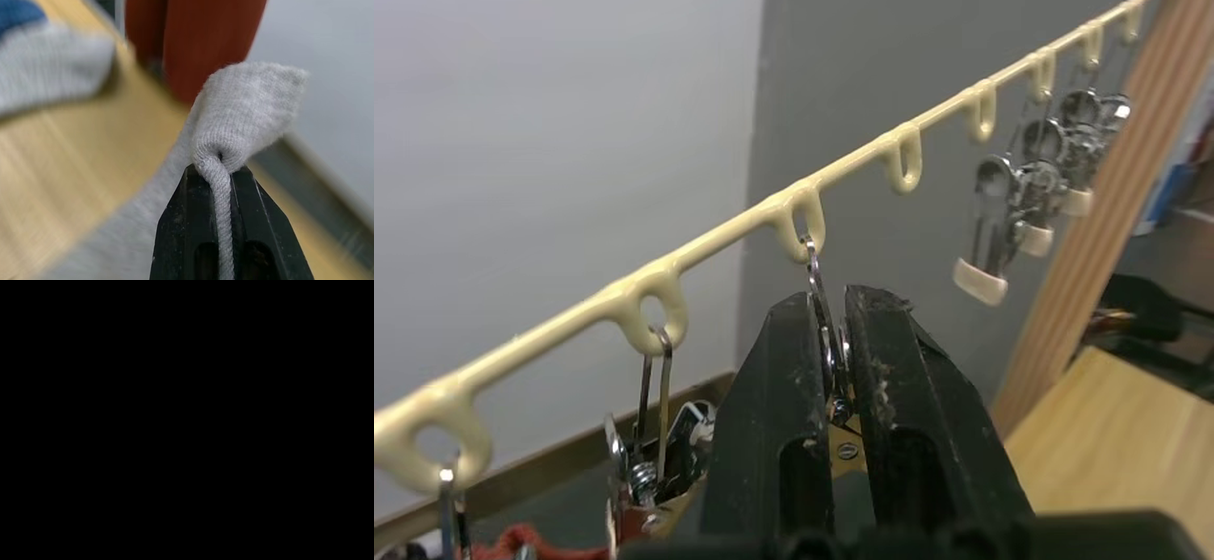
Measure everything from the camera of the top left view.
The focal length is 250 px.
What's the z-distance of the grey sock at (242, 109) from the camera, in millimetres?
Around 79mm
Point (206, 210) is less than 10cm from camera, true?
Yes
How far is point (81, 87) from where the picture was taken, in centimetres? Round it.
Around 19cm
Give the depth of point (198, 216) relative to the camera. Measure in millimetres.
Around 63mm
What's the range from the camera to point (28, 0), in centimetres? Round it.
Around 24cm
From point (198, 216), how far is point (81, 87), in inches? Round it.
Around 7in
